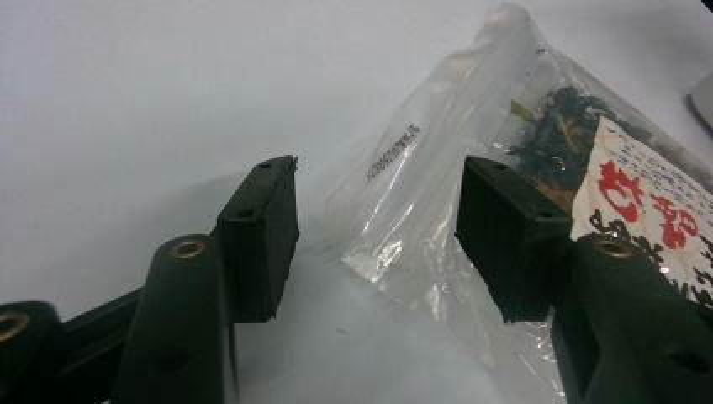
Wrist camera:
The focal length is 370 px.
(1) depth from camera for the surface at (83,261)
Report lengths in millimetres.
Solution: 94 millimetres or so.
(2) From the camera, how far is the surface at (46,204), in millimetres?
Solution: 97 millimetres, roughly.
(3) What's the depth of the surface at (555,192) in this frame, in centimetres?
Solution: The surface at (555,192) sits about 14.1 centimetres away.
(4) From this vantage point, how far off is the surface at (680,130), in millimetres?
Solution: 240 millimetres.
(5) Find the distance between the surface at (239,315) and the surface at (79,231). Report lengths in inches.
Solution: Estimated: 2.1 inches.
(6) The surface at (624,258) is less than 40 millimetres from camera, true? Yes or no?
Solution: No
